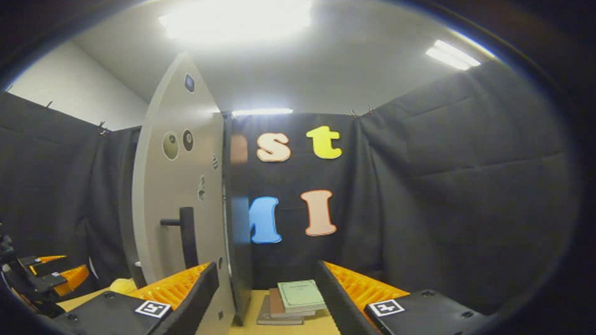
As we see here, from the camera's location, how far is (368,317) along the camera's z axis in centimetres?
6.6

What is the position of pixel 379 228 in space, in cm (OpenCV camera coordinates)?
(40.9, 30.7, 91.7)

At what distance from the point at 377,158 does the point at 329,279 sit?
98.7 centimetres

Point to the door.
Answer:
[174,209]

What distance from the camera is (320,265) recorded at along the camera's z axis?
0.452 feet

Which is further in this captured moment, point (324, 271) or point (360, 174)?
point (360, 174)

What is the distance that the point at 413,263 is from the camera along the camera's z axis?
71.9 centimetres

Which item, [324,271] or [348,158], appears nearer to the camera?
[324,271]

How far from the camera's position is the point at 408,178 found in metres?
0.844

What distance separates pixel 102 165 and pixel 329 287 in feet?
3.911

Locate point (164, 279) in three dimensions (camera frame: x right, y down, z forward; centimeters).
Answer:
(-8.1, 7.6, 9.0)

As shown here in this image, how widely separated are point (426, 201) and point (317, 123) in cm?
65.9

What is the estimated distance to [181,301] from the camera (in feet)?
0.234

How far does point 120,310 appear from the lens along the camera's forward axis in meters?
0.042

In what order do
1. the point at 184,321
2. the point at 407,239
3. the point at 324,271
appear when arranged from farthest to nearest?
the point at 407,239, the point at 324,271, the point at 184,321

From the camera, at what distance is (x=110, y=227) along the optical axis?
654 mm

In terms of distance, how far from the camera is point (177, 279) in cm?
9.5

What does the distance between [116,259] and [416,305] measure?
3.867 ft
